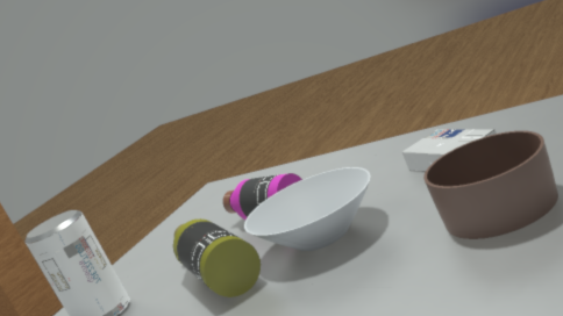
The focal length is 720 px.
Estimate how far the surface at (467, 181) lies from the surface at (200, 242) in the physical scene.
roughly 27.0 centimetres
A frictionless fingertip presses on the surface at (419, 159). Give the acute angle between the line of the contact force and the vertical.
roughly 90 degrees
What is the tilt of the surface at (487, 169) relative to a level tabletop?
roughly 87 degrees
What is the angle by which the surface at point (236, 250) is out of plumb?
roughly 0 degrees
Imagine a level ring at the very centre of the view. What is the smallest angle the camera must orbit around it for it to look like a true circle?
roughly 76 degrees
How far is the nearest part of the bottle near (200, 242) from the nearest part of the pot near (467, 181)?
roughly 18.0 centimetres
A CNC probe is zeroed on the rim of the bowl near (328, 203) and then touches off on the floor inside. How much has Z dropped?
roughly 4.2 centimetres
